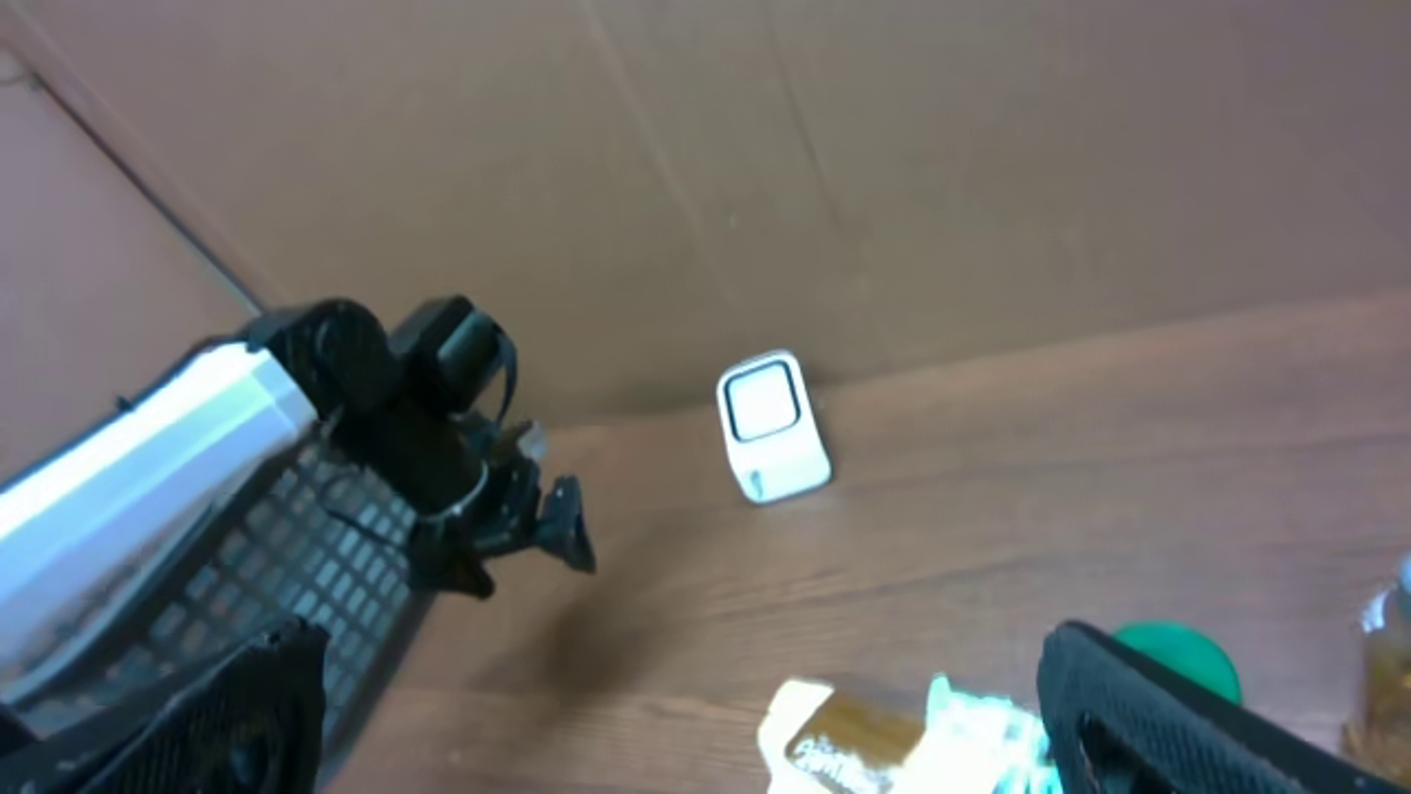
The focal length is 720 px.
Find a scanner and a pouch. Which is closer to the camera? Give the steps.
Scanner: at (772, 431), depth ≈ 69.0 cm
Pouch: at (849, 748), depth ≈ 43.2 cm
Comparison: 43.2 < 69.0
Closer to the camera: pouch
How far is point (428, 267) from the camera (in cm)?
86.9
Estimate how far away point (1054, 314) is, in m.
0.69
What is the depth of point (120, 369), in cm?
88.5
